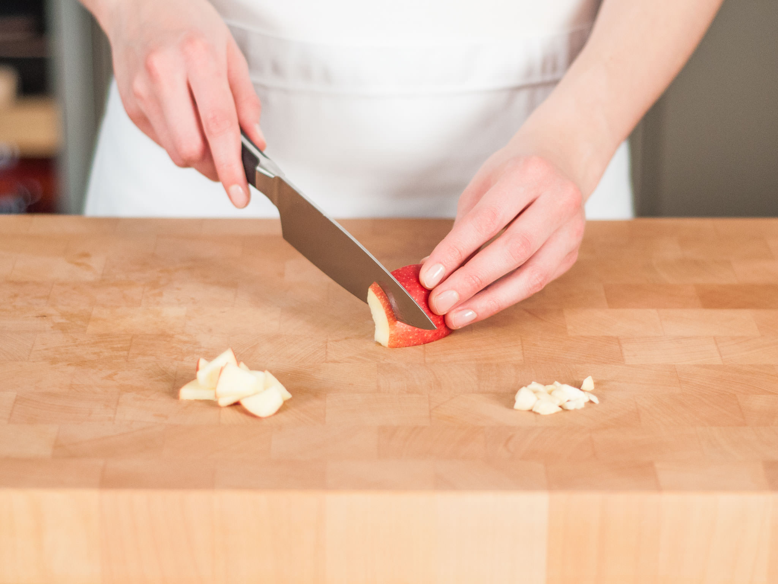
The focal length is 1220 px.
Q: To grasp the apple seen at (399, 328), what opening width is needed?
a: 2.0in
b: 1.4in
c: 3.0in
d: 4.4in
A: a
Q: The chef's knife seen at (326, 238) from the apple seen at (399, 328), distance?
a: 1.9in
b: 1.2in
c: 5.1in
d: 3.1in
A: d
